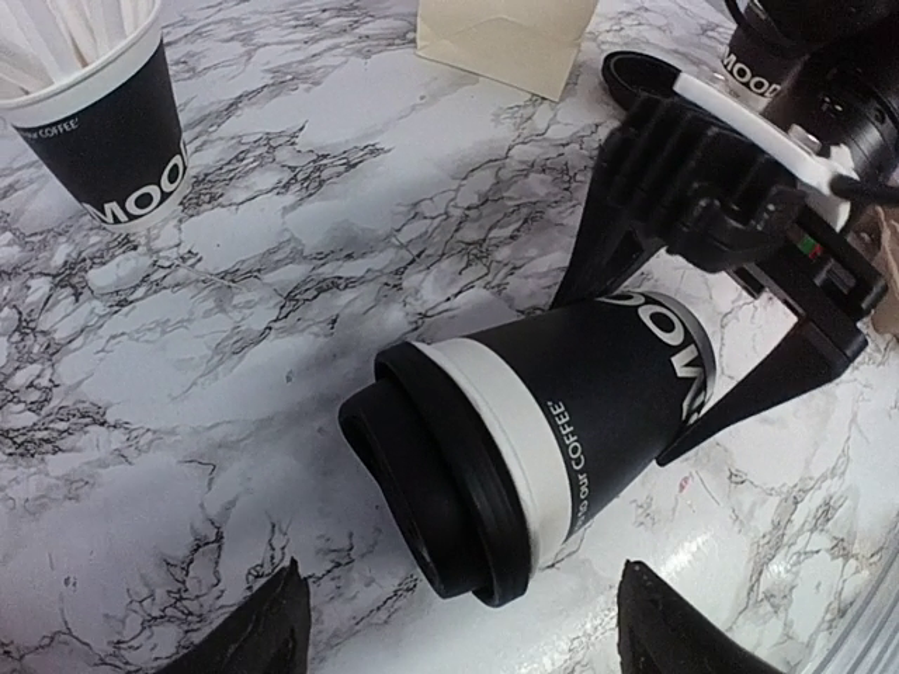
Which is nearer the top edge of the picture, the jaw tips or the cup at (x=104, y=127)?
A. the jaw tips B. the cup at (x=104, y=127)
B

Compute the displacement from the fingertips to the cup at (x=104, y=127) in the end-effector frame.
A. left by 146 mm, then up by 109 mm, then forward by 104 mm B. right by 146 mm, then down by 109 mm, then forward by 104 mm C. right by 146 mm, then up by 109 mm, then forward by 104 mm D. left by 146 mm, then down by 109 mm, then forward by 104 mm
A

